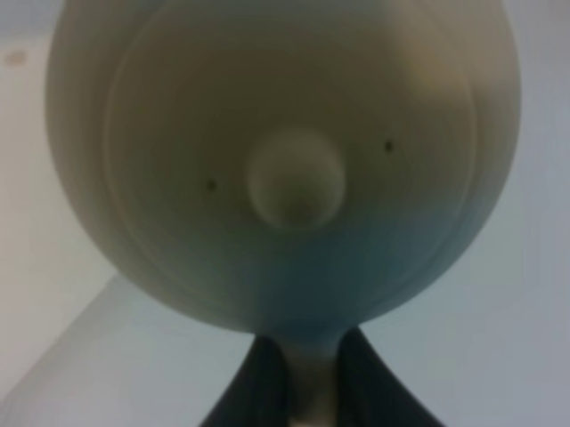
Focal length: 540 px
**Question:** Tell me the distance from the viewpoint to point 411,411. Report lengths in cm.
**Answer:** approximately 8.3 centimeters

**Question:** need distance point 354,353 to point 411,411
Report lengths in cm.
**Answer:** approximately 2.1 centimeters

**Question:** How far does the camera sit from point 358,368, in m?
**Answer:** approximately 0.096 meters

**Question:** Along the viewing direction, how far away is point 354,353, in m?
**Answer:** approximately 0.102 meters

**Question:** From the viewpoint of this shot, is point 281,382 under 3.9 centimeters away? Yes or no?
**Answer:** no

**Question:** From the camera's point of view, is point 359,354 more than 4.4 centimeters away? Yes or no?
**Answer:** yes

